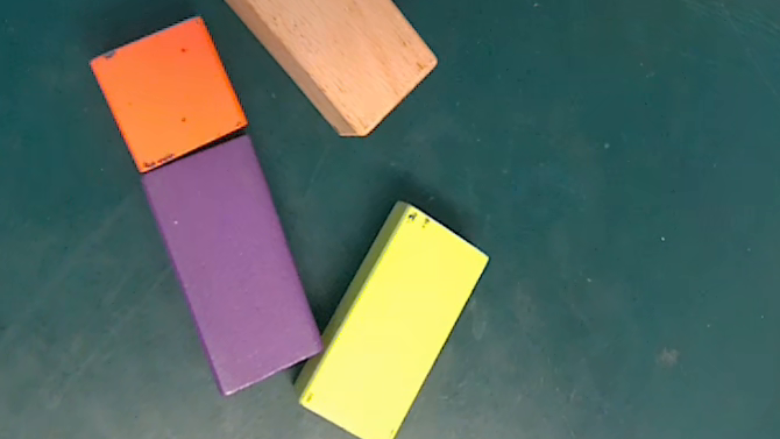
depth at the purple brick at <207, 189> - 8.1 inches
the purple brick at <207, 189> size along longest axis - 2.3 inches
